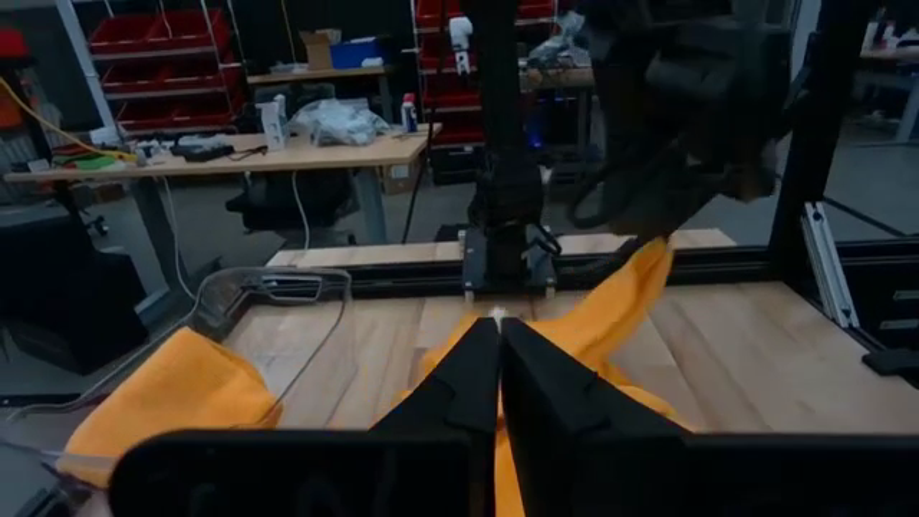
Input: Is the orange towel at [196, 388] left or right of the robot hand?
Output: Left
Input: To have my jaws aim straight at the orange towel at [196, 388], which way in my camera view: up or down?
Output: Down
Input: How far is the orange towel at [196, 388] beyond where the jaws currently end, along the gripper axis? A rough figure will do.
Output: 8 inches
